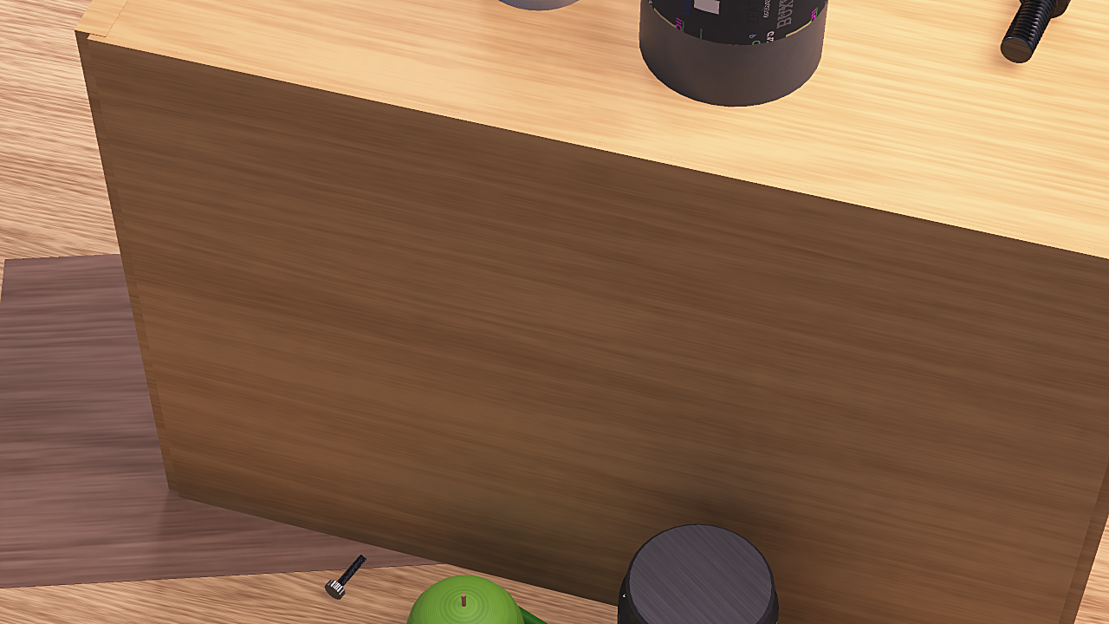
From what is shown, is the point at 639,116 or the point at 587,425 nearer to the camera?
the point at 639,116

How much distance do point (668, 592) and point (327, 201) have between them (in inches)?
10.44

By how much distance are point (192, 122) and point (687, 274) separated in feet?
0.830

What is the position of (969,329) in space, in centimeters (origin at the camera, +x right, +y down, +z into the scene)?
(19.5, 0.8, 111.9)

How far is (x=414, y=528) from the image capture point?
1.386 meters

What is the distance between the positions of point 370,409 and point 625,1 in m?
0.285

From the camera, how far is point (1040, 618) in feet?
4.185

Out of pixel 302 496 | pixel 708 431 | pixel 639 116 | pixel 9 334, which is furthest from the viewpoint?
pixel 9 334

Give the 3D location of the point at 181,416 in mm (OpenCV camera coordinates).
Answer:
(-214, 60, 1368)

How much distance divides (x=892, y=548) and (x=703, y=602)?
114 mm

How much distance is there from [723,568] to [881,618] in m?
0.130

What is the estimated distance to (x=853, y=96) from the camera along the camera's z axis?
3.678ft

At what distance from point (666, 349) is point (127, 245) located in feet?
0.970

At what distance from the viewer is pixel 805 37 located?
1.099 meters

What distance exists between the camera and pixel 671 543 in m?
1.245

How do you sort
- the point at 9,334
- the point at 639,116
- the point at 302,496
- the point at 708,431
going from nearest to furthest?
the point at 639,116 → the point at 708,431 → the point at 302,496 → the point at 9,334

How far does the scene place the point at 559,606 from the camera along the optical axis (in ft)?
4.551

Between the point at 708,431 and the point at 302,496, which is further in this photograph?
the point at 302,496

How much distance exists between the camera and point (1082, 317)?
3.578 ft

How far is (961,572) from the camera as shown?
126.5 cm

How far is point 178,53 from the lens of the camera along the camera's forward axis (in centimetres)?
113.7

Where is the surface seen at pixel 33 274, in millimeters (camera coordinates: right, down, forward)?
(-337, -24, 1547)

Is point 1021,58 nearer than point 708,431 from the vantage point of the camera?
Yes
